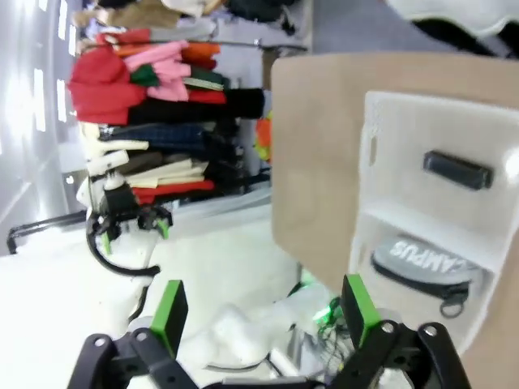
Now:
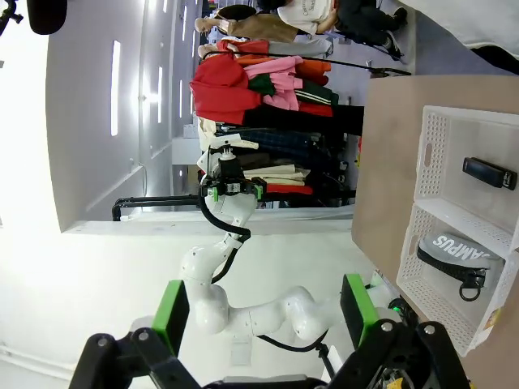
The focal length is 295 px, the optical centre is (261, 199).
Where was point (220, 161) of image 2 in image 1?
[105, 191]
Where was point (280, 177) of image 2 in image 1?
[176, 175]
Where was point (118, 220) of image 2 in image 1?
[15, 252]
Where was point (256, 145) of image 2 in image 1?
[146, 144]
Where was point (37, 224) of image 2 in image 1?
out of view
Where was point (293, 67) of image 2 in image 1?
[179, 53]
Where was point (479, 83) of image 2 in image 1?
[438, 63]
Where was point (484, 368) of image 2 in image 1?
[468, 369]
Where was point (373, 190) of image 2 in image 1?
[294, 188]
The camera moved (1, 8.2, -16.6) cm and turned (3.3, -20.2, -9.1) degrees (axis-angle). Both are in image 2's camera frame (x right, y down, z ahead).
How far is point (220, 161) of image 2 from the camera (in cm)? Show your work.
Match in image 1: (105, 191)
Lens distortion: too large to triangulate
Estimated depth: about 69.7 cm
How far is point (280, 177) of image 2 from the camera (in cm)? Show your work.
Match in image 1: (176, 175)
Lens distortion: small
With the camera's turn undone = (176, 175) rotated by (-3.3, 20.2, 9.1) degrees = (285, 188)
Parallax in y = 188 - 177 = 11 px
Pixels from centre = 188 - 199 = -11 px
Depth = (focal length * move down - pixels from centre * move ahead) / parallax = (295 * 8.2 - (-11) * (-16.6)) / 11 = (2419 - 182.6) / 11 = 2236.4 / 11 = 203.3 cm
